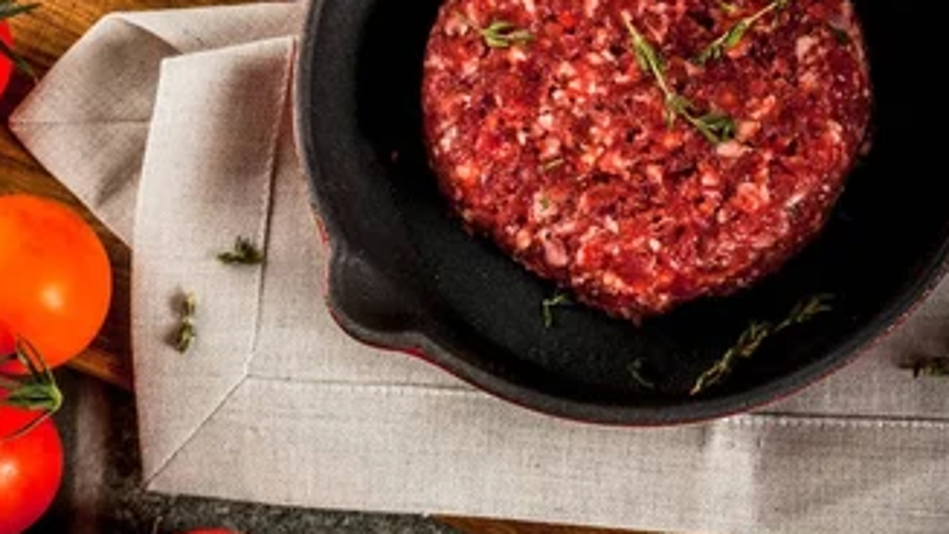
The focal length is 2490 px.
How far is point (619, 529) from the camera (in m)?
0.601
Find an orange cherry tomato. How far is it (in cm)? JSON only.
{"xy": [27, 274], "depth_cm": 56.8}
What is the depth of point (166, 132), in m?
0.601
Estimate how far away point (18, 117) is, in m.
0.608
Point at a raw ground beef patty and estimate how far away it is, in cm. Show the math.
Pixel: (645, 91)
Opposite edges: (425, 120), (866, 68)
Size in pixels = √((866 − 425)² + (120 − 68)²) = 444 px
True size ≈ 9.9 cm
Depth = focal length × true size / size in pixels = 2490 × 9.9 / 444 = 55.5 cm
